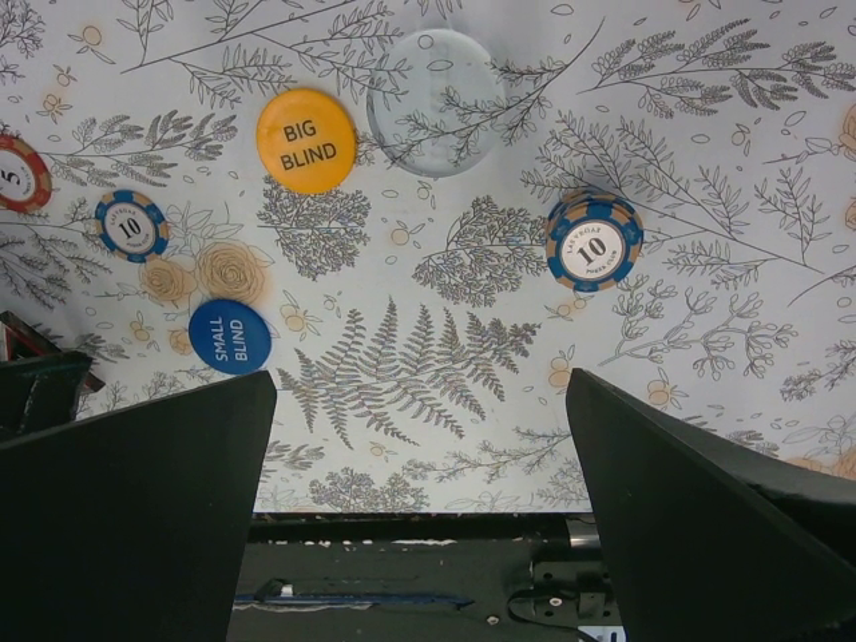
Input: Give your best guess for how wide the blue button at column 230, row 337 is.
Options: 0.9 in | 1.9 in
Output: 1.9 in
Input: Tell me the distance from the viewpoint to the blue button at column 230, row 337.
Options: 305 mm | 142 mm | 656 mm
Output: 305 mm
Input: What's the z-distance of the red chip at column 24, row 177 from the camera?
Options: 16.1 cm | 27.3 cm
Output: 27.3 cm
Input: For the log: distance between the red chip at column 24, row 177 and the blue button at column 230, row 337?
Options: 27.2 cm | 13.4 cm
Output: 13.4 cm
